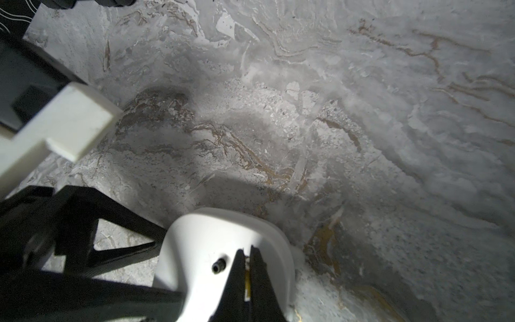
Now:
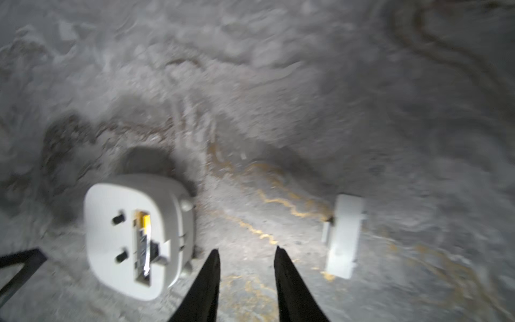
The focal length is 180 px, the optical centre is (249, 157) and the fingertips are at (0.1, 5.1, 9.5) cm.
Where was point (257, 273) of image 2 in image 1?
out of view
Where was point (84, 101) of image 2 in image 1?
[202, 90]
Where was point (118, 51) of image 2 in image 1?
[269, 73]
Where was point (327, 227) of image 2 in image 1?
out of view
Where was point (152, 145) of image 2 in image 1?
[253, 179]
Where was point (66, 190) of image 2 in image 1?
[127, 152]
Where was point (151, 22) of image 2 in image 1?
[322, 72]
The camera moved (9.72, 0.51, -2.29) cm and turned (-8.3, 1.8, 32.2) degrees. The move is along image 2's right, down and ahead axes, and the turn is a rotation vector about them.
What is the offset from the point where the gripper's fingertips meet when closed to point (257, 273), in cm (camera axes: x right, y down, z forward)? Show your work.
Match in image 1: out of view, so can't triangulate
Estimated depth ≈ 15.5 cm
Right of the camera ≈ 0.7 cm
Down from the camera ≈ 9.3 cm
Offset = (right, down, depth) − fingertips = (0.7, 9.3, 15.5) − (0.1, 5.1, 9.5) = (0.6, 4.2, 6.0) cm
Between the fingers? no
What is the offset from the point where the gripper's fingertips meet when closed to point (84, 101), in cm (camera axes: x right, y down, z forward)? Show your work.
Match in image 1: (202, 90)
Lens distortion: small
Corrected for the turn = (202, 90) rotated by (8.3, -1.8, -32.2) degrees = (156, 99)
Disparity in x = 156 − 84 = 72 px
Pixels from centre = 156 − 249 = -93 px
Depth = (focal length × move right − pixels from centre × move ahead) / disparity = (180 × 9.72 − (-93) × (-2.29)) / 72 = (1749.6 − 212.97) / 72 = 1536.63 / 72 = 21.3 cm
Right of the camera ≈ -19.6 cm
Down from the camera ≈ -6.2 cm
Offset = (right, down, depth) − fingertips = (-19.6, -6.2, 21.3) − (0.1, 5.1, 9.5) = (-19.7, -11.3, 11.8) cm
Between the fingers? no
